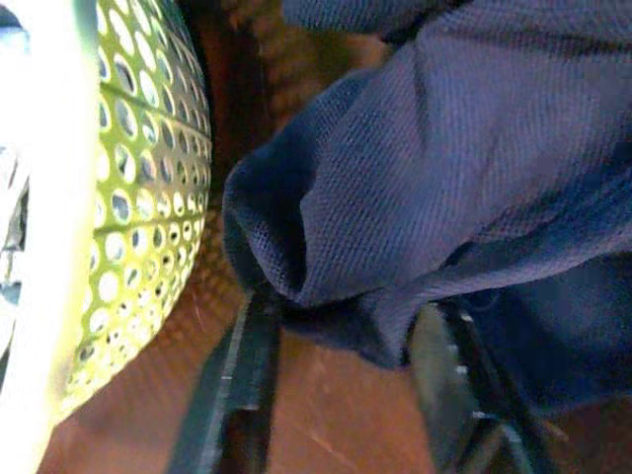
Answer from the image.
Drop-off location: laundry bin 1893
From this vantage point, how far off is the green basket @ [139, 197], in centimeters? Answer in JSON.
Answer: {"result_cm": 10.8}
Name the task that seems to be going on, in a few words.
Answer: Picking up dark blue fabric
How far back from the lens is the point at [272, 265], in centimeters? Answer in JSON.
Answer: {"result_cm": 9.0}
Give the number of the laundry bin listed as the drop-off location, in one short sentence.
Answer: The drop-off location is laundry bin 1893.
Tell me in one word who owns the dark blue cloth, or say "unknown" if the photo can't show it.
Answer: Unknown
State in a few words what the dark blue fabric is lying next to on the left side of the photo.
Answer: A green perforated basket
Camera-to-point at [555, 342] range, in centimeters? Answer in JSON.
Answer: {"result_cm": 9.6}
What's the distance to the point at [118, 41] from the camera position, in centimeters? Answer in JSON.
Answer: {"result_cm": 9.1}
